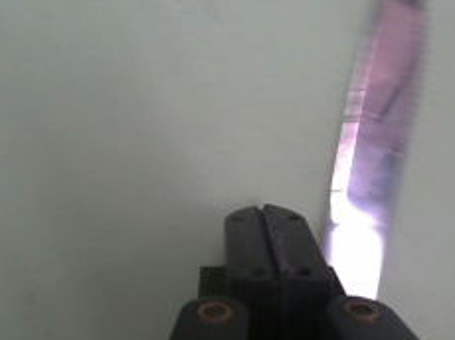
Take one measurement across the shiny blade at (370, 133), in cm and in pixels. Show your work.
Actual span ≈ 1.8 cm
Edges: (340, 127), (408, 141)
Span in the image = √((408 - 340)² + (141 - 127)²) = 69 px
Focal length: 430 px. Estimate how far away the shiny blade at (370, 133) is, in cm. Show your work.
Depth = focal length × actual span / span in the image = 430 × 1.8 / 69 = 11.2 cm
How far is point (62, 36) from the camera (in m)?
0.12
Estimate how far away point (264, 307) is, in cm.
7.5
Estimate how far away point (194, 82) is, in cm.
11.9
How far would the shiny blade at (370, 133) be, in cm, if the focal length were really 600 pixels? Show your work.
Depth = focal length × actual span / span in the image = 600 × 1.8 / 69 = 15.7 cm
